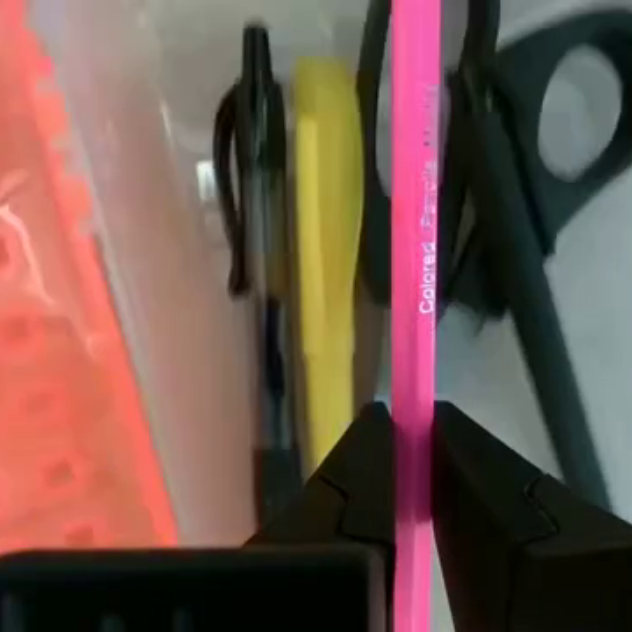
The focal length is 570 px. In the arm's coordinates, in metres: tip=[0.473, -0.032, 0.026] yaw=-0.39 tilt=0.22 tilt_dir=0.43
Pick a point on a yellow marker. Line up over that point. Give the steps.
Yellow marker: at (325, 248)
Where the gripper would land: (378, 384)
Offset right in the picture ≈ -0.015 m
Offset up in the picture ≈ 0.033 m
Picture right, in the arm's axes = (cos(yaw), sin(yaw)) = (cos(-0.39), sin(-0.39)) = (0.925, -0.380)
Picture up, in the arm's axes = (-sin(yaw), cos(yaw)) = (0.380, 0.925)
Move = offset right × picture right + offset up × picture up = -0.015 × (0.925, -0.380) + 0.033 × (0.380, 0.925) = (-0.001, 0.036) m
Target = tip + move = (0.473, -0.032) + (-0.001, 0.036) = (0.472, 0.004) m
Length of the move = √((-0.001)² + 0.036²) = 0.036 m
Lined up to begin with (within 0.02 m)? 0.036 ≥ 0.02, so no
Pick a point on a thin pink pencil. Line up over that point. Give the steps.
Thin pink pencil: at (415, 195)
Where the gripper would land: (378, 384)
Offset right in the picture ≈ -0.003 m
Offset up in the picture ≈ 0.042 m
Picture right, in the arm's axes = (cos(yaw), sin(yaw)) = (cos(-0.39), sin(-0.39)) = (0.925, -0.380)
Picture up, in the arm's axes = (-sin(yaw), cos(yaw)) = (0.380, 0.925)
Move = offset right × picture right + offset up × picture up = -0.003 × (0.925, -0.380) + 0.042 × (0.380, 0.925) = (0.013, 0.040) m
Target = tip + move = (0.473, -0.032) + (0.013, 0.040) = (0.486, 0.008) m
Length of the move = √(0.013² + 0.040²) = 0.042 m
Lined up to begin with (within 0.02 m)? 0.042 ≥ 0.02, so no
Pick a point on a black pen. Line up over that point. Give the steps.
Black pen: at (253, 211)
Where the gripper would land: (378, 384)
Offset right in the picture ≈ -0.027 m
Offset up in the picture ≈ 0.040 m
Picture right, in the arm's axes = (cos(yaw), sin(yaw)) = (cos(-0.39), sin(-0.39)) = (0.925, -0.380)
Picture up, in the arm's axes = (-sin(yaw), cos(yaw)) = (0.380, 0.925)
Move = offset right × picture right + offset up × picture up = -0.027 × (0.925, -0.380) + 0.040 × (0.380, 0.925) = (-0.010, 0.047) m
Target = tip + move = (0.473, -0.032) + (-0.010, 0.047) = (0.463, 0.015) m
Length of the move = √((-0.010)² + 0.047²) = 0.048 m
Lined up to begin with (within 0.02 m)? 0.048 ≥ 0.02, so no
